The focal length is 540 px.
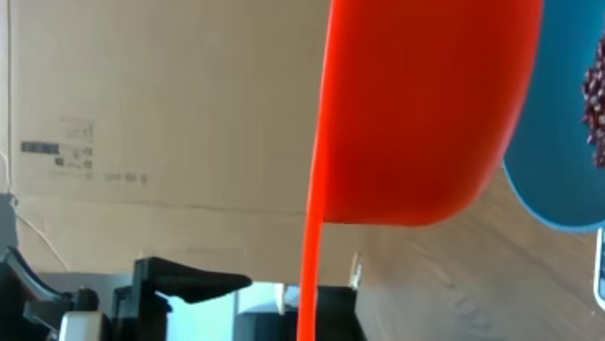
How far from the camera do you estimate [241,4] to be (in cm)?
95.1

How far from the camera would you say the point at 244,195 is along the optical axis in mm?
1048

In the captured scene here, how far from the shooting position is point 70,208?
3.270 ft

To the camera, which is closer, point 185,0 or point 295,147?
point 185,0

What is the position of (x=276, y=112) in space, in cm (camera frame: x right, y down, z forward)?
(-4.8, -10.6, 101.4)

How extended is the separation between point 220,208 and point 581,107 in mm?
812

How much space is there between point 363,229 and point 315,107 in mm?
270

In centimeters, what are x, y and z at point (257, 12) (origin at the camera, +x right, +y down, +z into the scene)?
(-7.7, -27.5, 96.0)

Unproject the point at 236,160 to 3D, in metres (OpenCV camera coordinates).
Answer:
(-0.124, -0.017, 1.027)

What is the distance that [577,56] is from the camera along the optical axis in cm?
31.5

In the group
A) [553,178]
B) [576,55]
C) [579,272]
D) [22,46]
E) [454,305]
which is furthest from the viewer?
[22,46]

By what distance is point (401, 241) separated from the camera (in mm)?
834

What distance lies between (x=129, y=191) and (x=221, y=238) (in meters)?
0.196

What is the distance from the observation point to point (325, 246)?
1.097 metres

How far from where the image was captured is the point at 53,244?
1012 millimetres

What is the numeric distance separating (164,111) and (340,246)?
0.436 m

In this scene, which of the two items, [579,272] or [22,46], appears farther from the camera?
[22,46]

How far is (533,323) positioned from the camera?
0.441 meters

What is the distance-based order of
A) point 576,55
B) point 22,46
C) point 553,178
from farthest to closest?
point 22,46, point 576,55, point 553,178

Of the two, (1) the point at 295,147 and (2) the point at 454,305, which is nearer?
(2) the point at 454,305

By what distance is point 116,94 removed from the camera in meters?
0.958

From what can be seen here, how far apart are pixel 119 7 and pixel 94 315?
711 mm

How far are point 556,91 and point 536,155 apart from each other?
0.146 ft
